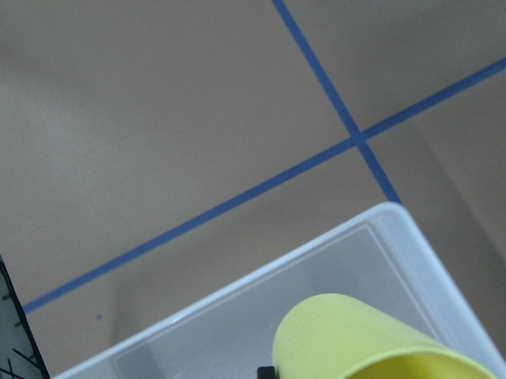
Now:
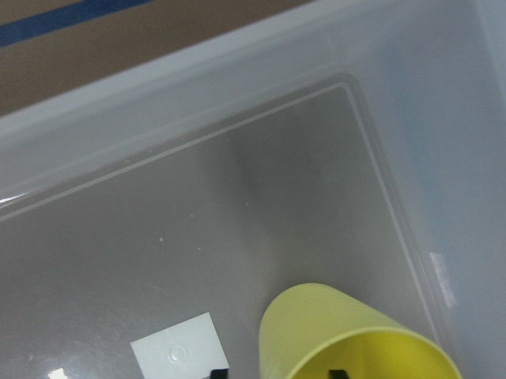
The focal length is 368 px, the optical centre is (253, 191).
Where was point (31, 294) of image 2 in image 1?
[205, 362]
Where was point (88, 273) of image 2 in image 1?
[233, 350]
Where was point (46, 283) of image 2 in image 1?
[212, 356]
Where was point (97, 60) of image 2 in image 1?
[227, 234]
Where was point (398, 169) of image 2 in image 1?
[412, 274]
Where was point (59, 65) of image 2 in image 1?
[210, 240]
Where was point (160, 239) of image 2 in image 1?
[269, 328]
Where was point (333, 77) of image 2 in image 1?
[357, 224]
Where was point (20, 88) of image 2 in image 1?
[192, 254]
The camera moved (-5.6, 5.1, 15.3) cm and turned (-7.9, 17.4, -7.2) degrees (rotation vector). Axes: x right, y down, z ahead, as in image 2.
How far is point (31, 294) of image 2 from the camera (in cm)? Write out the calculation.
In image 1: (205, 362)
Lens distortion: small
With the camera's turn undone = (205, 362) rotated by (7.9, -17.4, 7.2) degrees = (69, 302)
Disparity in x = 69 - 31 = 38 px
Pixels from centre = 69 - 253 = -184 px
Depth = (focal length × move right - pixels from centre × move ahead) / disparity = (368 × (-5.6) - (-184) × 15.3) / 38 = (-2060.8 - (-2815.2)) / 38 = 754.4 / 38 = 19.9 cm
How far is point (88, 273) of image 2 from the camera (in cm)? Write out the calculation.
In image 1: (233, 350)
Lens distortion: small
With the camera's turn undone = (233, 350) rotated by (7.9, -17.4, 7.2) degrees = (102, 291)
Disparity in y = 291 - 273 = 18 px
Pixels from centre = 291 - 191 = 100 px
Depth = (focal length × move down - pixels from centre × move ahead) / disparity = (368 × 5.1 - 100 × 15.3) / 18 = (1876.8 - 1530) / 18 = 346.8 / 18 = 19.3 cm
